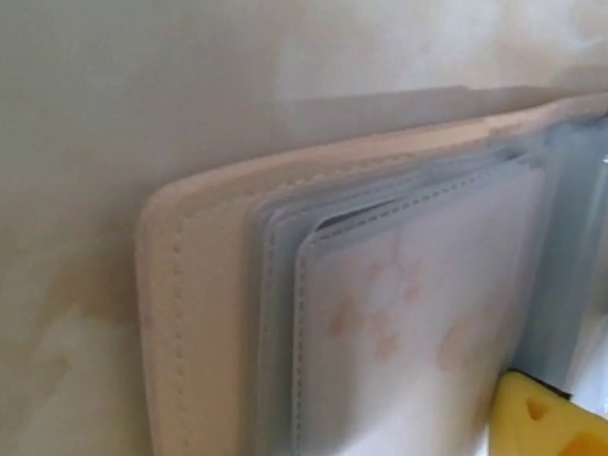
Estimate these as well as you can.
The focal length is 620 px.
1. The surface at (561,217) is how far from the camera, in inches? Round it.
5
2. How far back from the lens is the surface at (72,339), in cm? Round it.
7
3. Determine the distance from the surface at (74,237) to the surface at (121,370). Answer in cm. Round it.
2
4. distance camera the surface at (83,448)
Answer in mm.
81
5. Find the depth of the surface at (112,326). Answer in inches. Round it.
3
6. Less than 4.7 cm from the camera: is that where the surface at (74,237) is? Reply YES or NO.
NO
